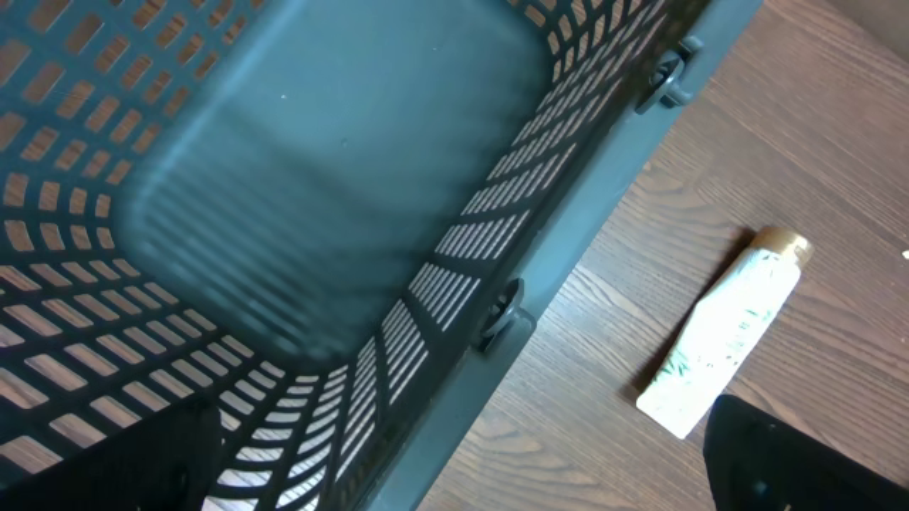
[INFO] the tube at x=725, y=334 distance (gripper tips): 41.6 centimetres
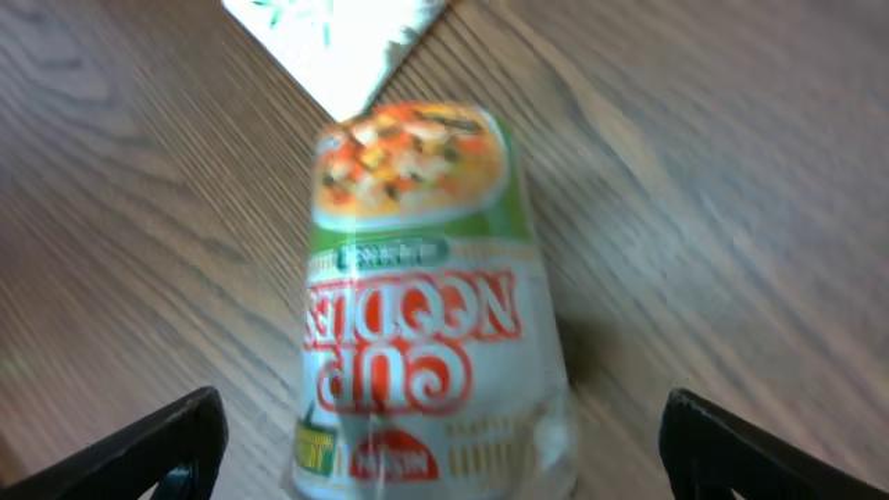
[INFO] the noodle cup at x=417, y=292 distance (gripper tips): 3.0 centimetres
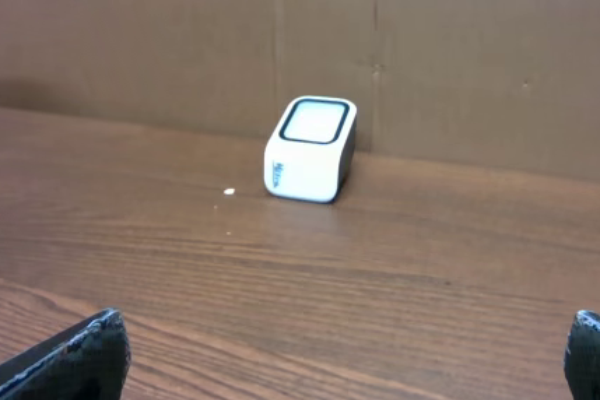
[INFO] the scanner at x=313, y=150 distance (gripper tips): 41.7 centimetres
